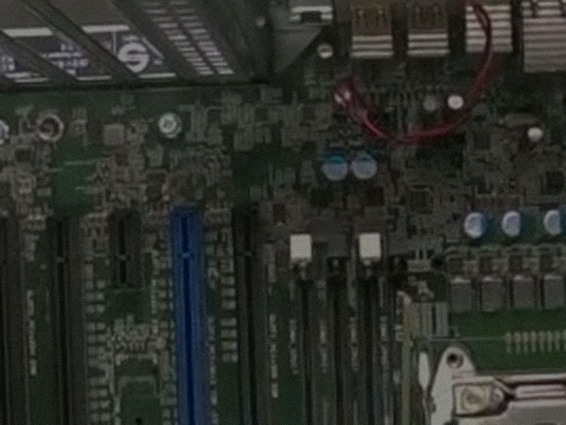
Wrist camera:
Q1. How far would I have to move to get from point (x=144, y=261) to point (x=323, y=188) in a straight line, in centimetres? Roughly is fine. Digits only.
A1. 6

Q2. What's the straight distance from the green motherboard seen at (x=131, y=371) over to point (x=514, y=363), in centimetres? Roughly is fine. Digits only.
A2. 13

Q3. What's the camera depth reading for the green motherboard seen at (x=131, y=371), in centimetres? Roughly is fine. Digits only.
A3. 28

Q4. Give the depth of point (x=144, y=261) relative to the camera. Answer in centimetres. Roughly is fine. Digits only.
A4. 28

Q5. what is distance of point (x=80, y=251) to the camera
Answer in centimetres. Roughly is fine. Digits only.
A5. 29

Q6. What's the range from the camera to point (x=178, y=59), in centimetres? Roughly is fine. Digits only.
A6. 25

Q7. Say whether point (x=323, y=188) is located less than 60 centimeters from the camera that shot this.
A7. Yes.

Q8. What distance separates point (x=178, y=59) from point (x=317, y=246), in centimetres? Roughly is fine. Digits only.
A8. 7

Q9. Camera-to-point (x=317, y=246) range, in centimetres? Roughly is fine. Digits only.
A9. 28

